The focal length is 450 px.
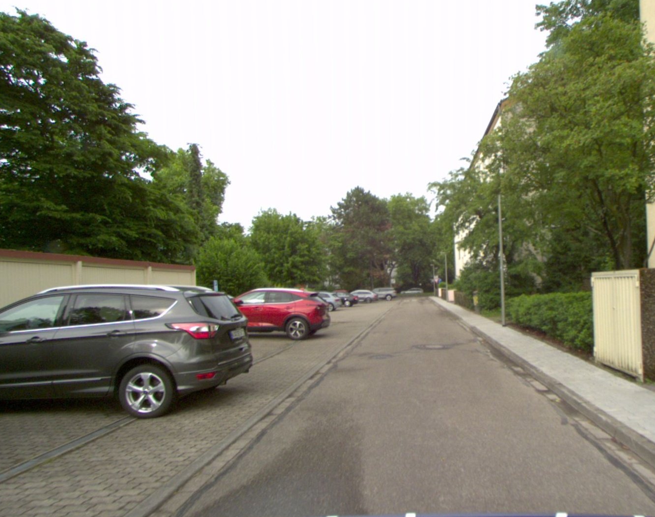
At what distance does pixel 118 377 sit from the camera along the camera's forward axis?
6.01 metres

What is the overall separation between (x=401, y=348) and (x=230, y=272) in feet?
78.2

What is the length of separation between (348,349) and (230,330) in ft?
20.2

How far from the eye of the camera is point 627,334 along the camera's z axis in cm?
559

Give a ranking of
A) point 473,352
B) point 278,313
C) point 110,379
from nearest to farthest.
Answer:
point 110,379 → point 473,352 → point 278,313

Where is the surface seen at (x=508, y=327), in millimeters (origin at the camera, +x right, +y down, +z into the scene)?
(5971, 2250, 13652)

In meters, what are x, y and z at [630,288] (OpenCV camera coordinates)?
(4.19, 0.40, 5.49)

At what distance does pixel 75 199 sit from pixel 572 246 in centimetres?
2117

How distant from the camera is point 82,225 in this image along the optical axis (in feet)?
59.7

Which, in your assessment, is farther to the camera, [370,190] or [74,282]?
[370,190]

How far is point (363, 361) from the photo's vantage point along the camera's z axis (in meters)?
9.97

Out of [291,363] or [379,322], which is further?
[379,322]

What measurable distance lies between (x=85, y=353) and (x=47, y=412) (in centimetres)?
184

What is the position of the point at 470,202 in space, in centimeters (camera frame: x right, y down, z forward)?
(655, -254, 1957)

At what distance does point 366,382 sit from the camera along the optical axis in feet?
25.2

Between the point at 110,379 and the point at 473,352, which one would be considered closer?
the point at 110,379

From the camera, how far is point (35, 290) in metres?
10.9

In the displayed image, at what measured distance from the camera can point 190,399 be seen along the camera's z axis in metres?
5.89

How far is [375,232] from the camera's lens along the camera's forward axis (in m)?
61.0

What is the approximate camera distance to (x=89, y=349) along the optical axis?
6070mm

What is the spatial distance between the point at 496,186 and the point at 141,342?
25.8ft

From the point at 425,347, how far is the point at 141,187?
14680mm

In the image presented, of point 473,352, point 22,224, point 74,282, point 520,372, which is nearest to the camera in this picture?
point 520,372
